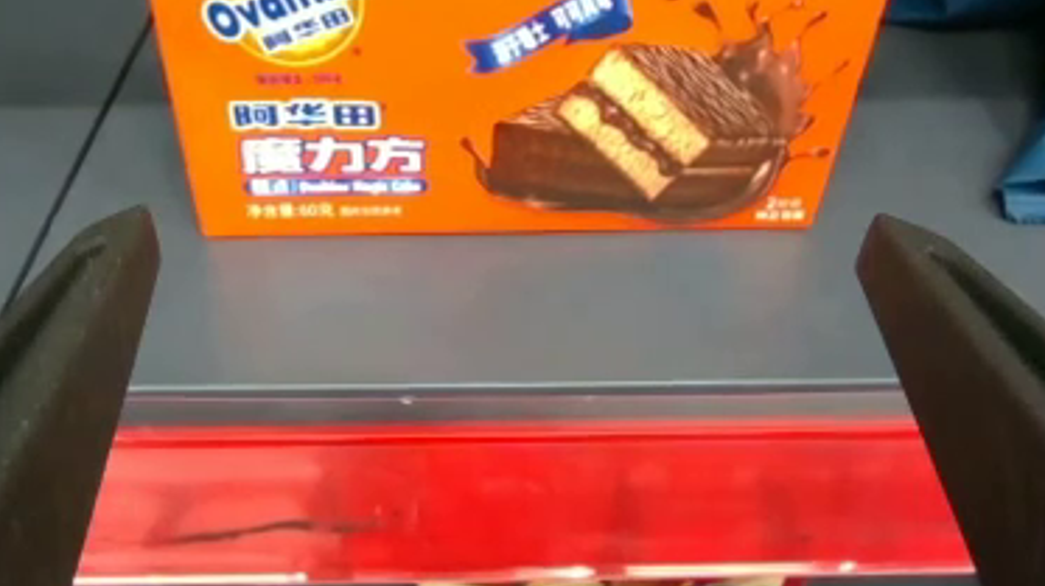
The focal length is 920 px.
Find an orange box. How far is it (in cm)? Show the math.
Pixel: (519, 26)
Endpoints: (158, 29), (876, 26)
Apparent size = √((876 − 158)² + (29 − 26)²) = 718 px
Physical size ≈ 18.3 cm
Distance from the camera = focal length × physical size / apparent size = 920 × 18.3 / 718 = 23.4 cm
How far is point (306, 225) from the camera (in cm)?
27.1
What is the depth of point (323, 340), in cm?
24.2
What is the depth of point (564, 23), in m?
0.233
